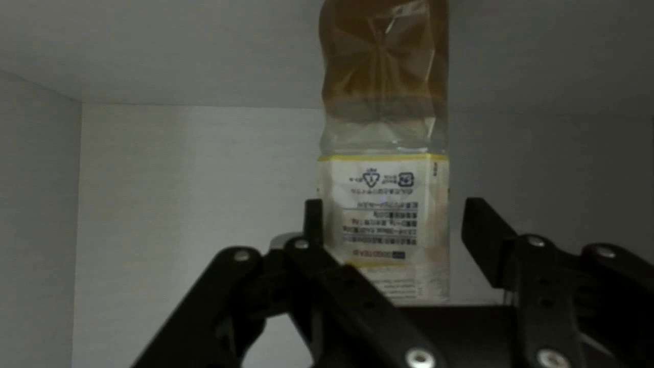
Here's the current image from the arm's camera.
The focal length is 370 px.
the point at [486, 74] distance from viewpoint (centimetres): 29.8
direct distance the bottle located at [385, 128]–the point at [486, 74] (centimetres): 18.5
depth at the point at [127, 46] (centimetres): 25.0
